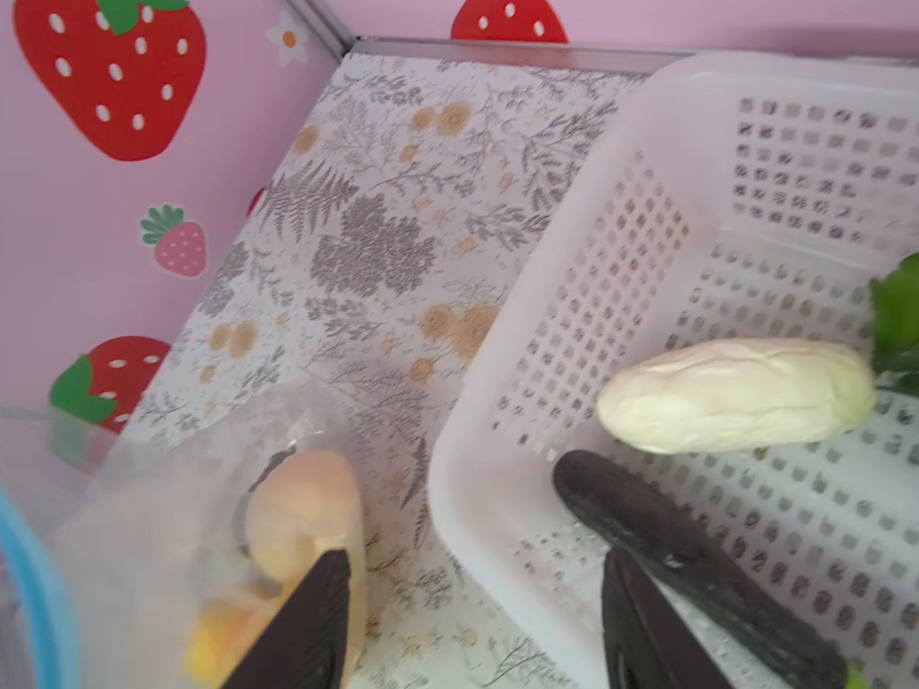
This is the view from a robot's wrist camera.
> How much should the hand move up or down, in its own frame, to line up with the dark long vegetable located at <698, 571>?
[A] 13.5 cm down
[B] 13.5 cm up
[A] 13.5 cm down
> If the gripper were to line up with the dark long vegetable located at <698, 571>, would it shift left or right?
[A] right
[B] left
[A] right
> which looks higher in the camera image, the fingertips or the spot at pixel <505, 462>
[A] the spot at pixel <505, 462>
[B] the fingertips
[A] the spot at pixel <505, 462>
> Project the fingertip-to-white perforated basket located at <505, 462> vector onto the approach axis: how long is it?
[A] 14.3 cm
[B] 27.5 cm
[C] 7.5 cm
[A] 14.3 cm
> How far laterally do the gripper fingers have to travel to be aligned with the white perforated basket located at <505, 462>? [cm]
1.8 cm to the right
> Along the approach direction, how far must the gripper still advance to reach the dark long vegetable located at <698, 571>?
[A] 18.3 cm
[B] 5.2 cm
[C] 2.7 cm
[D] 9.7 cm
[D] 9.7 cm
